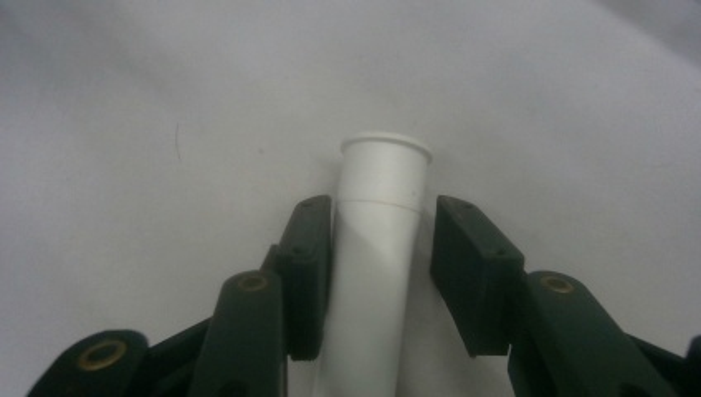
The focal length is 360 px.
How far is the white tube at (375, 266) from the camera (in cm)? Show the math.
True span ≈ 1.9 cm
Endpoints: (334, 262), (409, 271)
Span in the image = √((409 − 334)² + (271 − 262)²) = 76 px
Distance from the camera = focal length × true span / span in the image = 360 × 1.9 / 76 = 9.0 cm
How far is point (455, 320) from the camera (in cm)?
7.9
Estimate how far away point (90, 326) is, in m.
0.11
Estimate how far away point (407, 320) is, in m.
0.11
